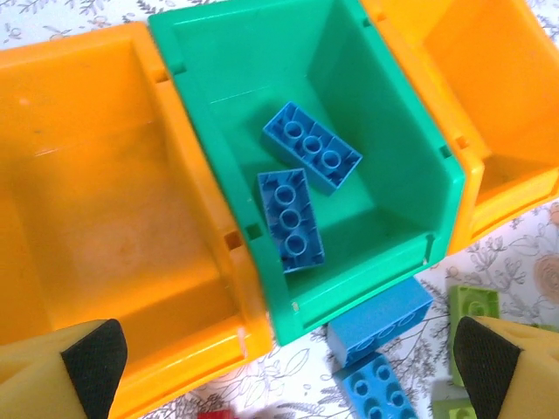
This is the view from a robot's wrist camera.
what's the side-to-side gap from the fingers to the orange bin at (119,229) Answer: About 105 mm to the left, I think.
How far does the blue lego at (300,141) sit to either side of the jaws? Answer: About 10 mm to the right, I think.
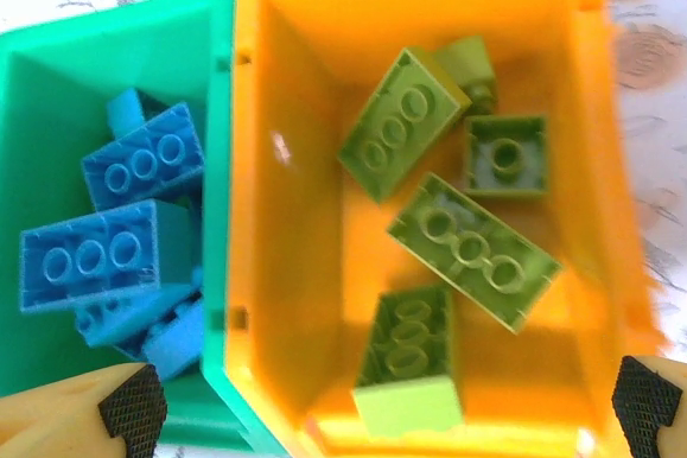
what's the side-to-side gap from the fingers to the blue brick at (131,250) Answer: About 96 mm to the left, I think.
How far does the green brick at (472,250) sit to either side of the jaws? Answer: About 35 mm to the right, I think.
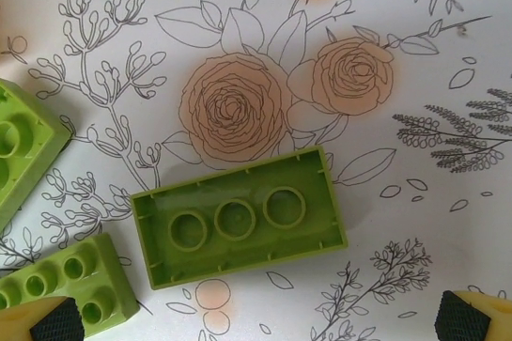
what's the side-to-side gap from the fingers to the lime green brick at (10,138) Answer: About 90 mm to the left, I think.
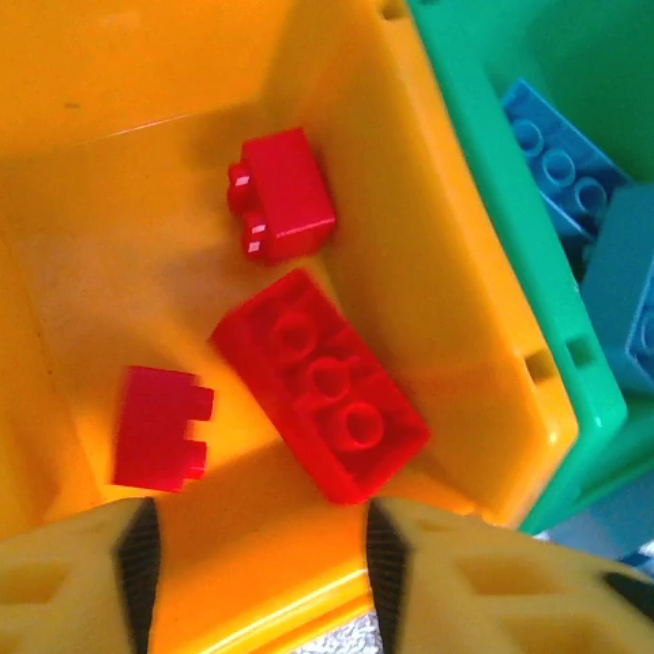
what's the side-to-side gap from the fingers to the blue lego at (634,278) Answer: About 115 mm to the right, I think.
